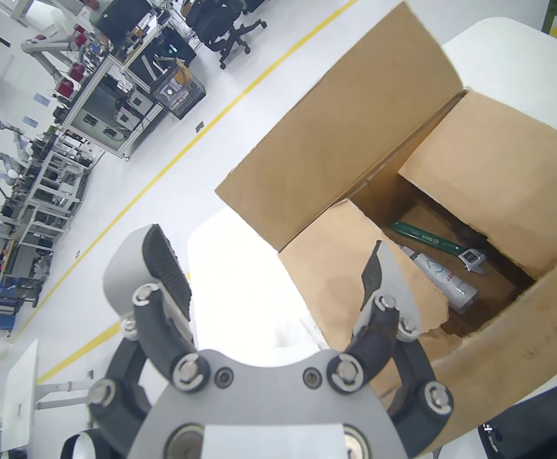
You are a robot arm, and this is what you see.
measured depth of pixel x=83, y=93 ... 2.3 m.
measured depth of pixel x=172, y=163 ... 2.2 m.
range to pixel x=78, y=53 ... 2.4 m.
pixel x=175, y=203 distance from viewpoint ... 1.9 m.
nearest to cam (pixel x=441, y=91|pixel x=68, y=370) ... Pixel x=441, y=91.
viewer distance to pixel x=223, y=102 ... 2.1 m.
